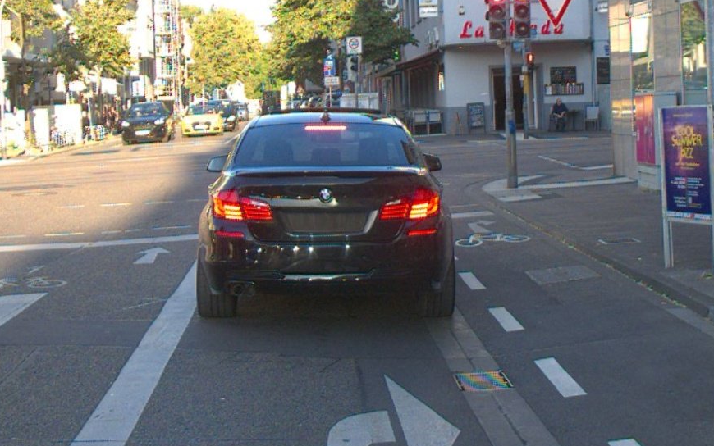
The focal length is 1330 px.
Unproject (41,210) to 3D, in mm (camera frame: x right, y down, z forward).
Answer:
(-4666, -187, 19672)

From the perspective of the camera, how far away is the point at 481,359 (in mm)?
8310

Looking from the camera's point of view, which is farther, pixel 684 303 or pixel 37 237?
pixel 37 237

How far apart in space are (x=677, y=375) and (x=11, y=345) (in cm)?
428

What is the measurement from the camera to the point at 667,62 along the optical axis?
62.3ft

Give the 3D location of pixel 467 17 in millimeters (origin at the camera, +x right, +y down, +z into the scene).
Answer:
(4185, -7423, 49800)

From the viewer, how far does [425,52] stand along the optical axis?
58049 millimetres

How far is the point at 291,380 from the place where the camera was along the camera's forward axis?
299 inches

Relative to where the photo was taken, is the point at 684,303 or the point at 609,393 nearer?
the point at 609,393

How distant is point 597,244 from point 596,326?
3905 mm

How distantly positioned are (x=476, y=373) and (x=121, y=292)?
14.0 feet

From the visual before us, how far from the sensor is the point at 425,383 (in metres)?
7.58

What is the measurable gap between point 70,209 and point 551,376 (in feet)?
44.3

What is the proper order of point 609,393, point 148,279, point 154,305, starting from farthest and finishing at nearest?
1. point 148,279
2. point 154,305
3. point 609,393

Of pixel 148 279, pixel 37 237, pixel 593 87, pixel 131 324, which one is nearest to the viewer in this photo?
pixel 131 324

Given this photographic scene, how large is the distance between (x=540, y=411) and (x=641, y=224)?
25.6 feet

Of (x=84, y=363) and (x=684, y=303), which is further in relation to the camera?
(x=684, y=303)

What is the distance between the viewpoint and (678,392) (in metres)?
6.99

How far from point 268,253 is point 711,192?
366 cm

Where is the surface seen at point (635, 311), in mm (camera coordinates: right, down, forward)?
(1932, 580, 9266)

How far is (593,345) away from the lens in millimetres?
8285

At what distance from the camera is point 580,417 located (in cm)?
667

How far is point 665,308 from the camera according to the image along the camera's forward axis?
926cm
